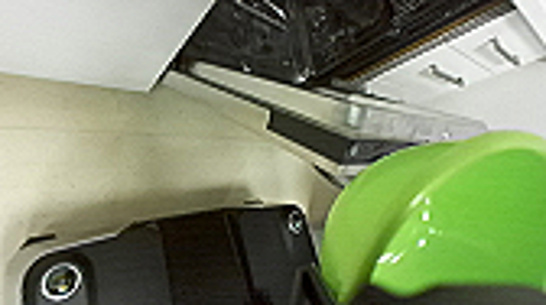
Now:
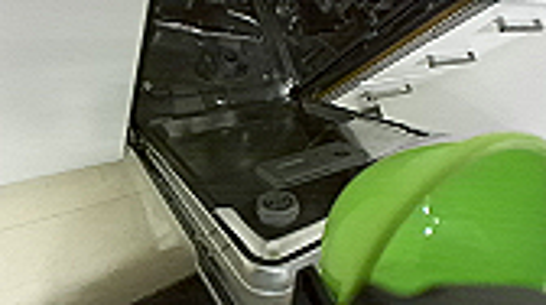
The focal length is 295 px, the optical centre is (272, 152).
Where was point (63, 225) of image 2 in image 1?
[71, 141]
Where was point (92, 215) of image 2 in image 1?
[102, 141]
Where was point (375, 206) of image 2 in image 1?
on the gripper
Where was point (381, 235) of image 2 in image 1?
on the gripper
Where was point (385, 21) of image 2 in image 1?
[408, 22]
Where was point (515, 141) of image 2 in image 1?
on the gripper
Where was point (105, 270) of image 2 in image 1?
[102, 197]
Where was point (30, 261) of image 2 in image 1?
[31, 166]
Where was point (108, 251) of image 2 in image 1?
[110, 179]
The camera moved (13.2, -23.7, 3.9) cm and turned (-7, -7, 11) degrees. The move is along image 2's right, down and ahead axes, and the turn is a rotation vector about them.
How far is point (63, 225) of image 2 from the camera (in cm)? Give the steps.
In image 1: (71, 141)
Lens distortion: small
Corrected for the turn = (71, 141) rotated by (7, 7, -11) degrees = (117, 140)
Disparity in y = 140 - 225 = -85 px
Pixels from centre = 140 - 152 = -12 px
Depth = (focal length * move down - pixels from centre * move ahead) / disparity = (295 * (-23.7) - (-12) * 3.9) / (-85) = (-6991.5 - (-46.8)) / (-85) = -6944.7 / (-85) = 81.7 cm
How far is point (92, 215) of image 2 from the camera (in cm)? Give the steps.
In image 1: (102, 141)
Lens distortion: small
Corrected for the turn = (102, 141) rotated by (7, 7, -11) degrees = (144, 134)
Disparity in y = 134 - 215 = -81 px
Pixels from centre = 134 - 152 = -18 px
Depth = (focal length * move down - pixels from centre * move ahead) / disparity = (295 * (-23.7) - (-18) * 3.9) / (-81) = (-6991.5 - (-70.2)) / (-81) = -6921.3 / (-81) = 85.4 cm
